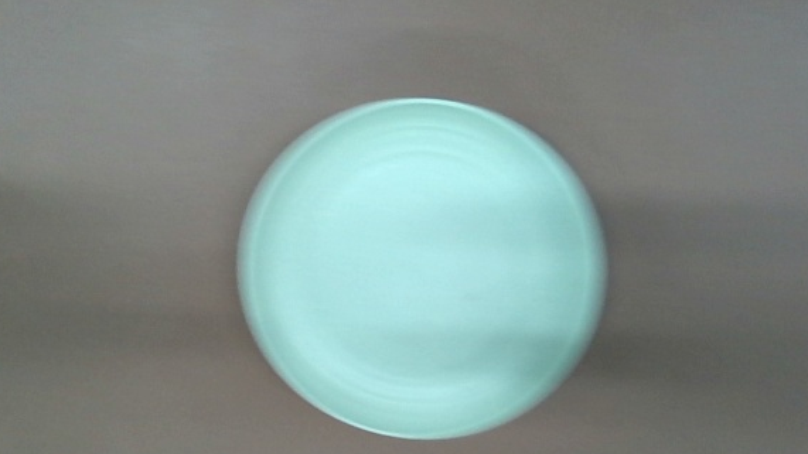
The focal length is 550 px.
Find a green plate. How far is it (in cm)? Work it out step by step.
Location: (422, 268)
Opposite edges: (421, 99), (421, 439)
Apparent size = 439 − 99 = 340 px
Physical size ≈ 22.4 cm
Distance from the camera = focal length × physical size / apparent size = 550 × 22.4 / 340 = 36.2 cm
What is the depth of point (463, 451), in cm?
40.4
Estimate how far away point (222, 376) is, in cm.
41.3
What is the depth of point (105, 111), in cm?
36.8
